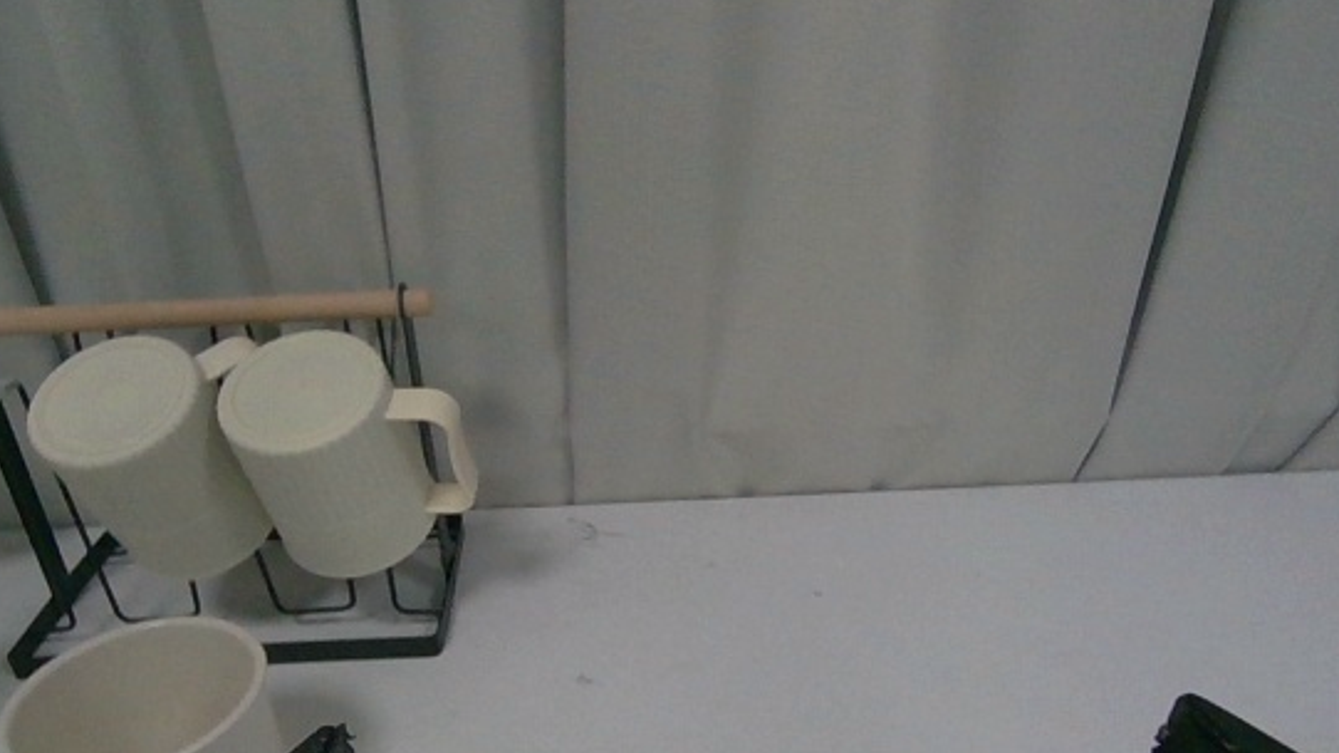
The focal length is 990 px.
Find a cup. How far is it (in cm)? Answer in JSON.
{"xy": [318, 424], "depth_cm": 42.6}
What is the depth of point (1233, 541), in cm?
60.6
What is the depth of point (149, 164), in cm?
50.6
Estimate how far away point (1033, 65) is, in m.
0.496
